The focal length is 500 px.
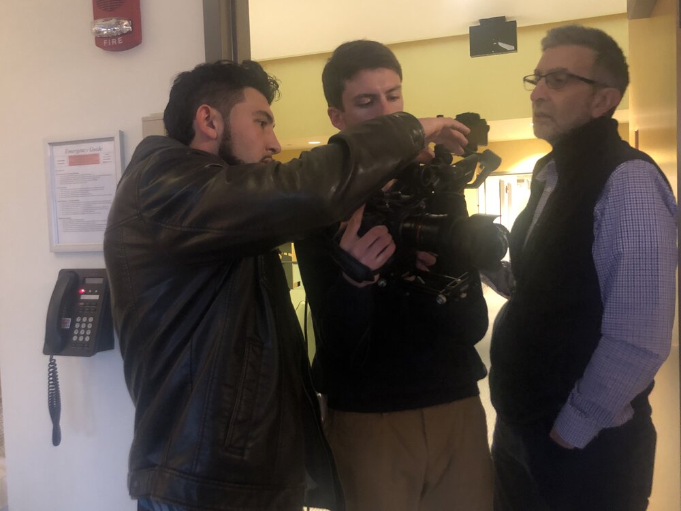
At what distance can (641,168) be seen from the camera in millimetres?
1009

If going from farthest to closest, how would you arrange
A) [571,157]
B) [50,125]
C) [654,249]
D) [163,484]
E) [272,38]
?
[272,38] → [50,125] → [571,157] → [654,249] → [163,484]

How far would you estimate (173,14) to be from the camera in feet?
3.99

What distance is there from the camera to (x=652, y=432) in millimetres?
1079

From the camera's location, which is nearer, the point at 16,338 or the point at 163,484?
the point at 163,484

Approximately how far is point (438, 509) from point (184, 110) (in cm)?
89

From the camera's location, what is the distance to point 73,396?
1356 millimetres

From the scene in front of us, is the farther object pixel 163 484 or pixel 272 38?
pixel 272 38

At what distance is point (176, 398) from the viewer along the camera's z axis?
0.79 meters

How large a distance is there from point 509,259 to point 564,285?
31cm

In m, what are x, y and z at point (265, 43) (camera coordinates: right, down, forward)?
(-0.59, -1.67, 3.96)

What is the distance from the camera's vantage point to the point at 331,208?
706 millimetres

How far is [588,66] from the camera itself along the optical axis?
120 centimetres

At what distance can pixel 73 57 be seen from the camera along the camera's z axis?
1308 millimetres

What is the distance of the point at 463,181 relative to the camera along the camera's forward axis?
88cm

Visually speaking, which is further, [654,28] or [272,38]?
[272,38]

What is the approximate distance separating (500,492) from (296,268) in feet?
6.72

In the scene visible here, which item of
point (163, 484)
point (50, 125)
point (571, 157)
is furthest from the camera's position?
point (50, 125)

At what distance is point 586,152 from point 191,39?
94 cm

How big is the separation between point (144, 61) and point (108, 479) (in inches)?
42.8

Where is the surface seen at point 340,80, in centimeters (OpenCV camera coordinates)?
(0, -39, 110)

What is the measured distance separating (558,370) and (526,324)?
0.39ft

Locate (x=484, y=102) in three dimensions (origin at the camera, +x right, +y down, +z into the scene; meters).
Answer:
(1.13, -1.20, 3.96)
